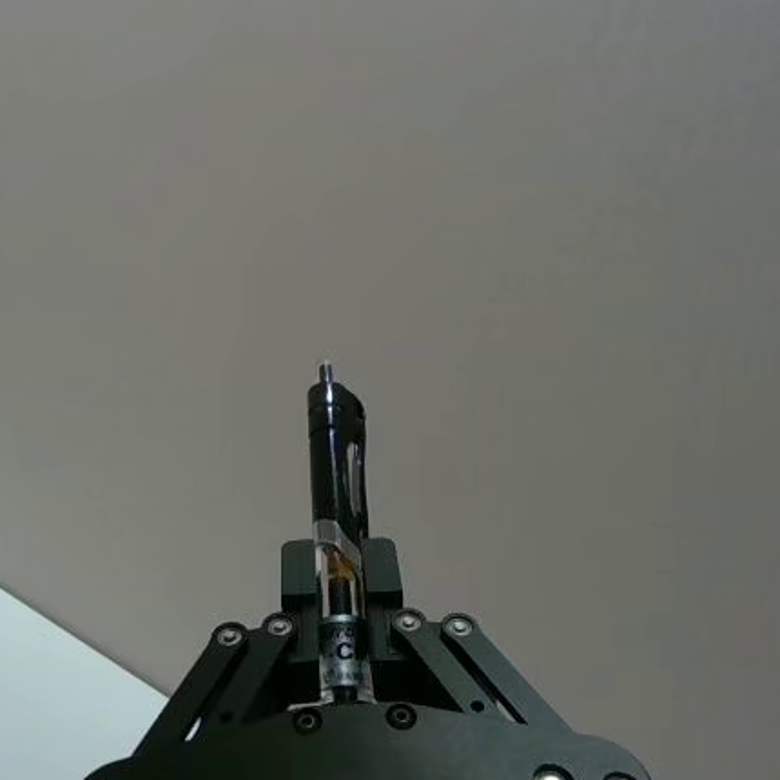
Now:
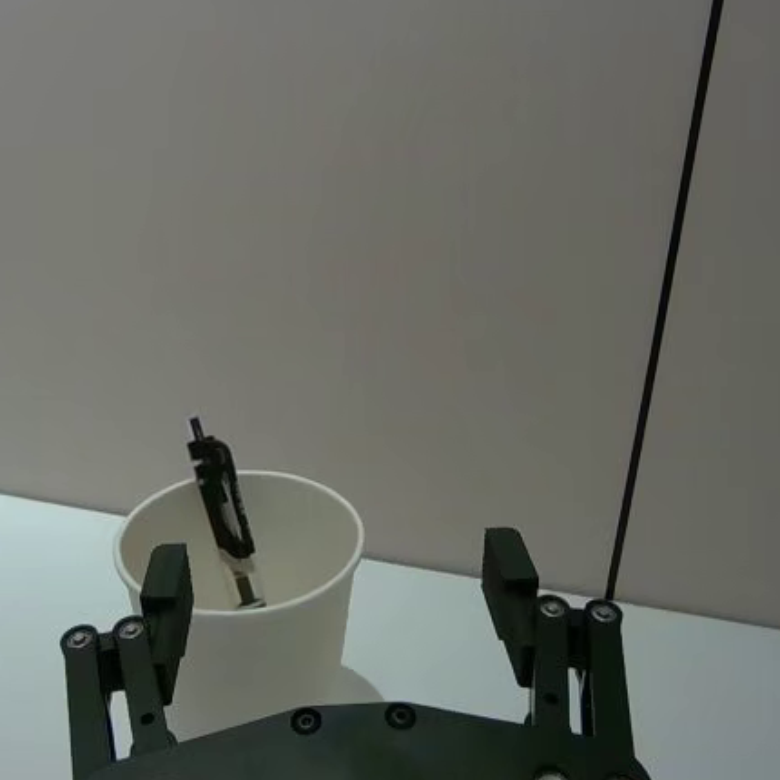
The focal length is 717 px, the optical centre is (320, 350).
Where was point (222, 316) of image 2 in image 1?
[380, 493]
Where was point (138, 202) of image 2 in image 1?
[327, 329]
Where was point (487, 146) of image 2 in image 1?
out of view
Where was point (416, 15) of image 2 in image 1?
[749, 202]
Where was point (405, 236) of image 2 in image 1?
[657, 466]
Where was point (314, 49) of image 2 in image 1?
[602, 212]
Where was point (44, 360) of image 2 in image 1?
[151, 475]
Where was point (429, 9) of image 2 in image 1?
[768, 199]
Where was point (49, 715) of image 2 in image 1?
out of view
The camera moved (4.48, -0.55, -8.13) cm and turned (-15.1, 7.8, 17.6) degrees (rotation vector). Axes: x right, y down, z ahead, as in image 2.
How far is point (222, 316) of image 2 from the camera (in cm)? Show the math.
Same point in image 1: (380, 493)
Lens distortion: small
Without the rotation = (380, 493) rotated by (15.1, -7.8, -17.6) degrees = (294, 295)
Parallax in x = 294 - 222 = 72 px
Pixels from centre = 294 - 320 = -26 px
Depth = (focal length * move right - pixels from centre * move ahead) / parallax = (717 * 4.48 - (-26) * (-8.13)) / 72 = (3212.16 - 211.38) / 72 = 3000.78 / 72 = 41.7 cm
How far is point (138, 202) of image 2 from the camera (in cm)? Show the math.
Same point in image 1: (327, 329)
Lens distortion: small
Without the rotation = (327, 329) rotated by (15.1, -7.8, -17.6) degrees = (191, 150)
Parallax in x = 191 - 138 = 53 px
Pixels from centre = 191 - 320 = -129 px
Depth = (focal length * move right - pixels from centre * move ahead) / parallax = (717 * 4.48 - (-129) * (-8.13)) / 53 = (3212.16 - 1048.77) / 53 = 2163.39 / 53 = 40.8 cm
